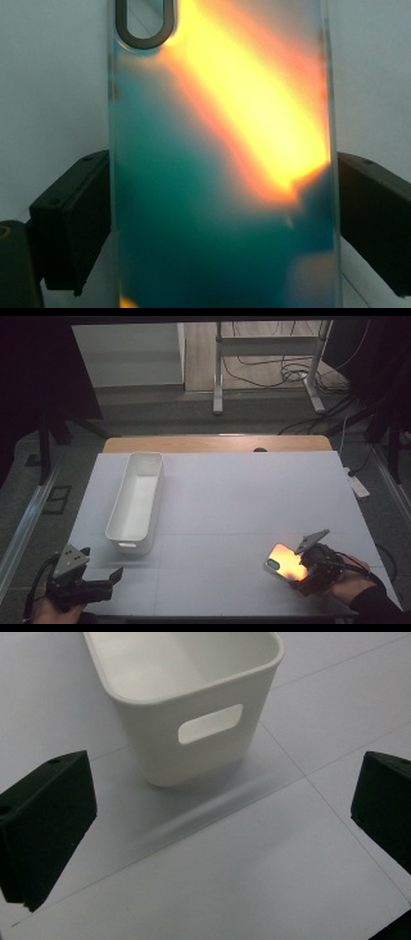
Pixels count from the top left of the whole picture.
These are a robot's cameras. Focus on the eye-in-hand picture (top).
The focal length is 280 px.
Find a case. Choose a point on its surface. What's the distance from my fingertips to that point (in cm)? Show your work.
Where the fingertips would meet: pixel (218, 170), depth ≈ 11.2 cm
Case: pixel (220, 159), depth ≈ 8.4 cm
Forward = object depth - fingertip depth = 8.4 - 11.2 = -2.8 cm
Right of the fingertips ≈ -0.2 cm
Down from the fingertips ≈ -0.5 cm
Total distance = sqrt(forward^2 + right^2 + down^2) = sqrt((-2.8)^2 + (-0.2)^2 + (-0.5)^2) = 2.9 cm
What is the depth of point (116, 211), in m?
0.085
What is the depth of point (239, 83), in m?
0.084
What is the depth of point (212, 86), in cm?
8.5
